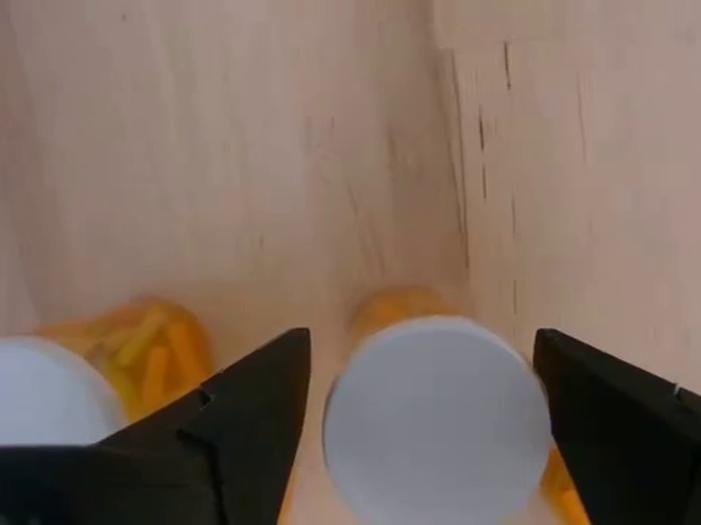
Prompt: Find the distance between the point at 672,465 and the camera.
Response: about 61 millimetres

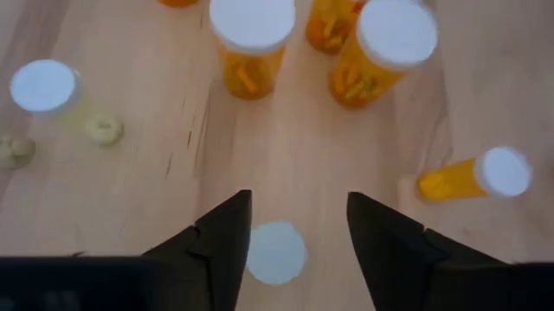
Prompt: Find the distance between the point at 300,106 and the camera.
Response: about 210 millimetres

